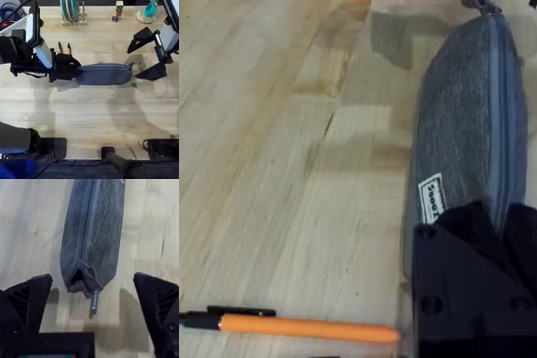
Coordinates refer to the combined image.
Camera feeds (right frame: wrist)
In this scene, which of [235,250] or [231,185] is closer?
[235,250]

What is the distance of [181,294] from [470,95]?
0.23 metres

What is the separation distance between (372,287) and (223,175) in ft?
0.51

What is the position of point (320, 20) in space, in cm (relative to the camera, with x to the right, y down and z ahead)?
(-4.0, -17.7, 41.4)

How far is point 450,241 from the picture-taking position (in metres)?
0.13

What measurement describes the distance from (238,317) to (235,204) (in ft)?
0.29

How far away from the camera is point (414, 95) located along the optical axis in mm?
343

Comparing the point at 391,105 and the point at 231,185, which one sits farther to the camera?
the point at 391,105

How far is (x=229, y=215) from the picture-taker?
290 millimetres

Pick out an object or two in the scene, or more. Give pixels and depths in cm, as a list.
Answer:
- orange pen (305,326): 23.3 cm

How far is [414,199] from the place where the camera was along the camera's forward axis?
0.24 metres

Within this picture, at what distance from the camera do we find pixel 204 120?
0.34m

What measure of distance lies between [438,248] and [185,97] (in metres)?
0.32

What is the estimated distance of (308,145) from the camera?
32.1cm

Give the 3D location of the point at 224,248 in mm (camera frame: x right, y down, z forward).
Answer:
(-95, 51, 275)

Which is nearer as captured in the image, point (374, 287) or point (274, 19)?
point (374, 287)

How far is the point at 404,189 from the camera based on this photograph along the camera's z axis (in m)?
0.29

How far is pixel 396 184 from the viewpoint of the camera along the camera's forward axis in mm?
292
